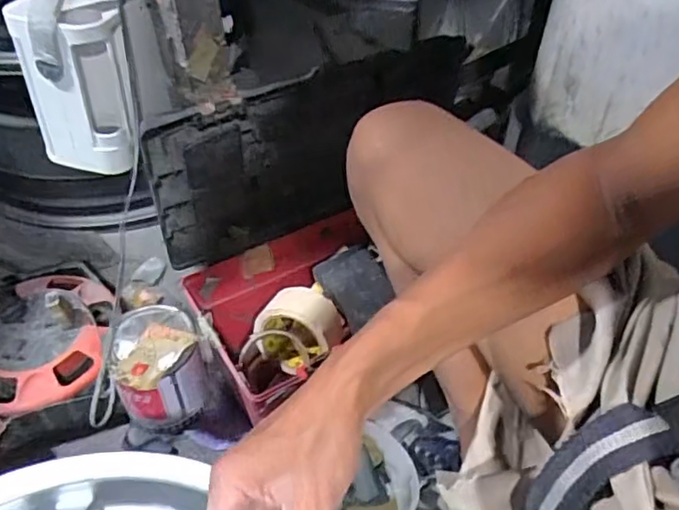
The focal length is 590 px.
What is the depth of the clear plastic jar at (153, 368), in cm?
70.2
